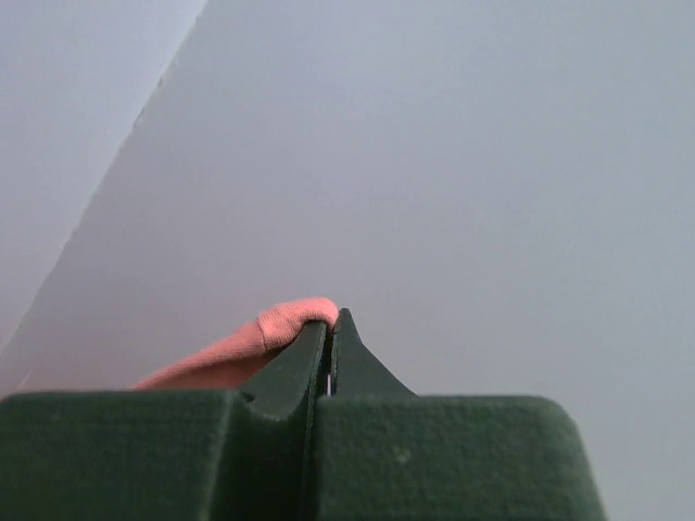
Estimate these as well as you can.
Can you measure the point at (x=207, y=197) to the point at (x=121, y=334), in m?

0.225 m

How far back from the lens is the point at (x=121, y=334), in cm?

53.8 cm

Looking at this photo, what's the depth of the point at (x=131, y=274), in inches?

19.8 in

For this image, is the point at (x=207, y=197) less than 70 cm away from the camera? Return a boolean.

true

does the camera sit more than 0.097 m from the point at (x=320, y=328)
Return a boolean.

true

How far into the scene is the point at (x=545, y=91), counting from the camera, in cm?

42.8 cm

